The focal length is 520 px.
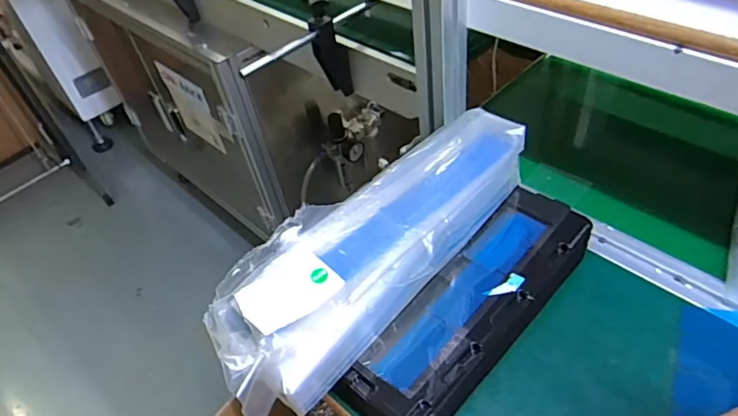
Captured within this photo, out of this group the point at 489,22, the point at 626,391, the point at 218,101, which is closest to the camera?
the point at 626,391

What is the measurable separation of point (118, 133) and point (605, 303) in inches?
77.47

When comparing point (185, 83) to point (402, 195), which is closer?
point (402, 195)

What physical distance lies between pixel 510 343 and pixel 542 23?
11.64 inches

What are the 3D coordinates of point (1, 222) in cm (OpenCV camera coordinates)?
(-120.5, 5.2, 173.0)

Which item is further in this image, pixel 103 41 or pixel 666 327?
pixel 103 41

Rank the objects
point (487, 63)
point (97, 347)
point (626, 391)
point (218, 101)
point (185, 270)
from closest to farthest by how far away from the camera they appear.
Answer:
1. point (626, 391)
2. point (487, 63)
3. point (218, 101)
4. point (97, 347)
5. point (185, 270)

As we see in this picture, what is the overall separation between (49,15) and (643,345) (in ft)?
6.07

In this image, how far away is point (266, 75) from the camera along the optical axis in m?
1.00

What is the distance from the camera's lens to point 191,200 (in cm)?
175.0

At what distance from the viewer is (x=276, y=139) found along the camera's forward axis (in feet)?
3.76

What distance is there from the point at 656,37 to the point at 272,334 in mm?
379

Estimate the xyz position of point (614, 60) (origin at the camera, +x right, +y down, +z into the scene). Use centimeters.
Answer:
(21.3, -12.7, 45.8)

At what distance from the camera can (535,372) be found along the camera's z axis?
1.506 ft

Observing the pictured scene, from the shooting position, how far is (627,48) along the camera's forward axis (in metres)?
0.44

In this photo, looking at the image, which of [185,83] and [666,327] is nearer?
[666,327]

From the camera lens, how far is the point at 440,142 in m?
0.51

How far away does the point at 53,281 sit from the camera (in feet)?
5.11

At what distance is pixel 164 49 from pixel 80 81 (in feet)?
3.09

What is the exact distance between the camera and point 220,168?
4.216 ft

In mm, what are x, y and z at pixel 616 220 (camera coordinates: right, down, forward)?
(274, 15, 571)

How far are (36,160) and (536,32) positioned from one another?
1.86 metres

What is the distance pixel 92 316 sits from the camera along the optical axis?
56.97 inches
